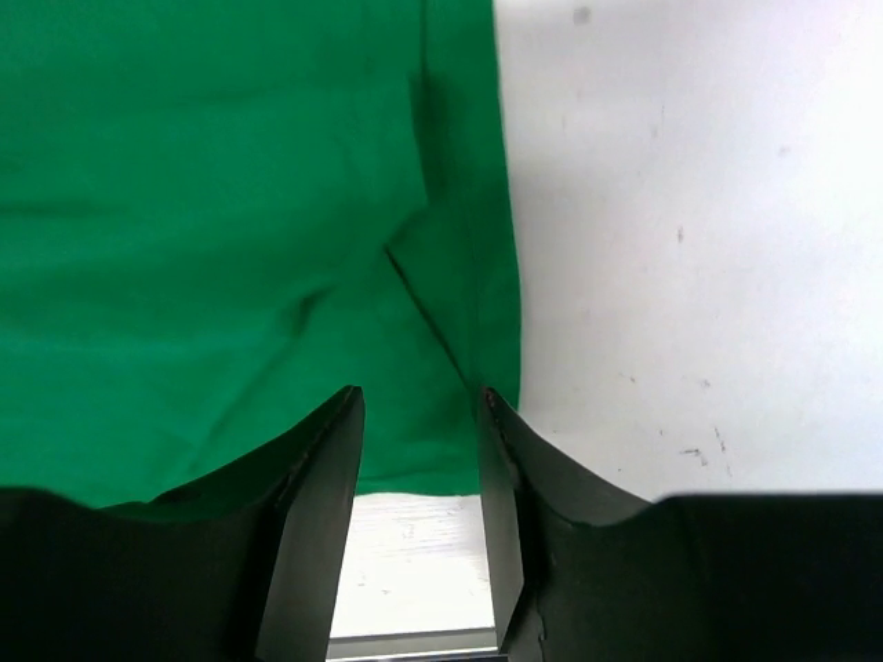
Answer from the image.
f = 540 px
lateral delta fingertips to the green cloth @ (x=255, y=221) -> left by 5.3 centimeters
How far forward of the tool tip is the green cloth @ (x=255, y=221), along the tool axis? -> 5.5 centimeters
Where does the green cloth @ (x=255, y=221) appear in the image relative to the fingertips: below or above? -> above
